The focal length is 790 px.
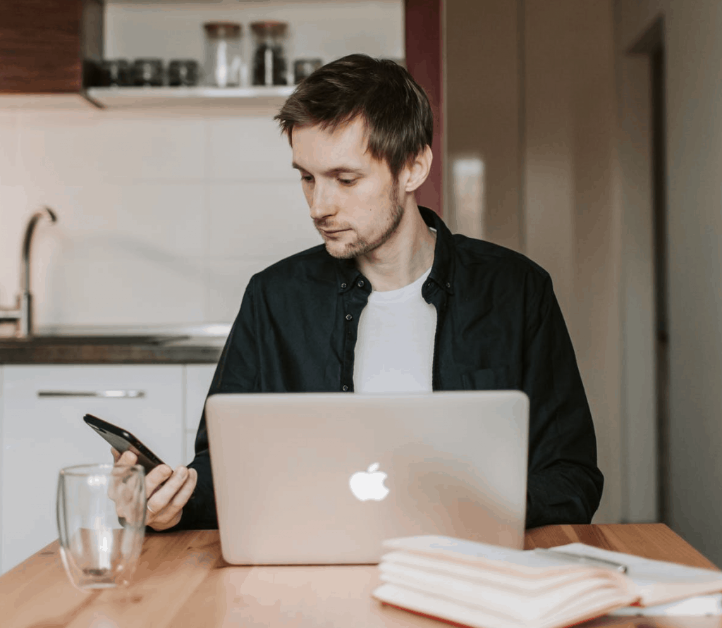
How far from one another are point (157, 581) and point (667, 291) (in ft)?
7.28

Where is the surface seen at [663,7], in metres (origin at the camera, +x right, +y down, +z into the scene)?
(1.06, -1.07, 2.77)

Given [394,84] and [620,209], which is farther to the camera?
[620,209]

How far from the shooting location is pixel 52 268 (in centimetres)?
286

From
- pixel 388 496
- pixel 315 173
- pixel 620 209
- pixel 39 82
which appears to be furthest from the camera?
pixel 620 209

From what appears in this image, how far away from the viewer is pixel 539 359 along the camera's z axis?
1.51m

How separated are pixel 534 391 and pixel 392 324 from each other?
297 mm

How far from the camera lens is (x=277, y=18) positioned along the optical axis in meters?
2.88

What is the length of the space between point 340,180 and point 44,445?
4.41 ft

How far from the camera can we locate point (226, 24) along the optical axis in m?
2.77

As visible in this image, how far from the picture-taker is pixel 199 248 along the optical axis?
288 cm

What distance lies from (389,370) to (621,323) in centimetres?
228

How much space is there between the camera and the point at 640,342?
11.3ft

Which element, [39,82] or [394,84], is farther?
[39,82]

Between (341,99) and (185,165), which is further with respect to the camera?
(185,165)

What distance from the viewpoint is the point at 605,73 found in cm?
353

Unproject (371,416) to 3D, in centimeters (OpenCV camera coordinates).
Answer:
(1, 11, 82)

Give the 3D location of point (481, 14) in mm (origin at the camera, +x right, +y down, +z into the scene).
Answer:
(548, -1359, 3598)

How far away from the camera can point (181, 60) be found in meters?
2.76

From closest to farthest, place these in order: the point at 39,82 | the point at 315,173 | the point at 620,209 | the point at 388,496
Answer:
the point at 388,496, the point at 315,173, the point at 39,82, the point at 620,209

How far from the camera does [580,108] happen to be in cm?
354

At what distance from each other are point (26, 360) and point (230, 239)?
89 cm

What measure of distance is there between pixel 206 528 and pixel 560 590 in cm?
60
